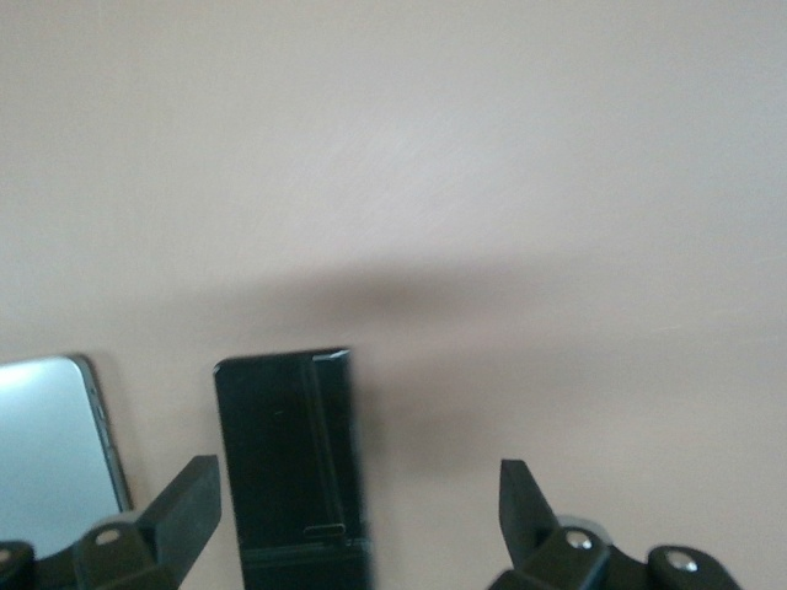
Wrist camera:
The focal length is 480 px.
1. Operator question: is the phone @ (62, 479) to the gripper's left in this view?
Yes
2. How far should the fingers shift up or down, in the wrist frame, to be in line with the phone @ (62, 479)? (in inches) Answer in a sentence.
Moving 1.9 in down aligns it.
